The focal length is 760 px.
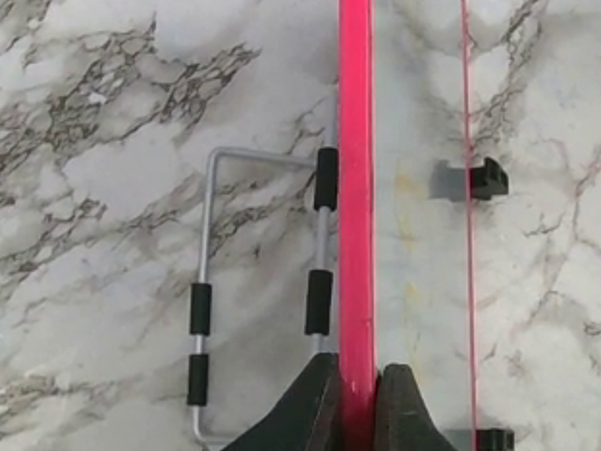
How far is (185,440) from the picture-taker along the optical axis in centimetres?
37.7

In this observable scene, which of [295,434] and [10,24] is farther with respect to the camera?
[10,24]

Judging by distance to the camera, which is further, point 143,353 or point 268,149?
point 268,149

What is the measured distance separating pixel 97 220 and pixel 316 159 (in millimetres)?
119

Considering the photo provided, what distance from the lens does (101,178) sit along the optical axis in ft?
1.30

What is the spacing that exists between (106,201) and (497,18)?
27.1cm

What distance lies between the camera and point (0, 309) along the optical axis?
1.214 ft

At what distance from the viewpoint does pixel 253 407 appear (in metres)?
0.39

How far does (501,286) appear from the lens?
1.460ft

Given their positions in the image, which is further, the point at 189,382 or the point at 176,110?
the point at 176,110

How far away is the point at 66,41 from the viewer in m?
0.41

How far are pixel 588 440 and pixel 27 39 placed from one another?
0.39 m

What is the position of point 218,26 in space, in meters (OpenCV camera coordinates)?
(-0.044, -0.109, 0.433)

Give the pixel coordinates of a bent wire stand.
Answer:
(201, 311)

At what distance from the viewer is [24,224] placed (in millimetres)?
382

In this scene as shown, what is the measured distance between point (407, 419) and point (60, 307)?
300mm

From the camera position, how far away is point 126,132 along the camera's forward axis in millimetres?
405

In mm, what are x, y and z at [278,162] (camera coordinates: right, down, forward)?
(-11, -34, 423)
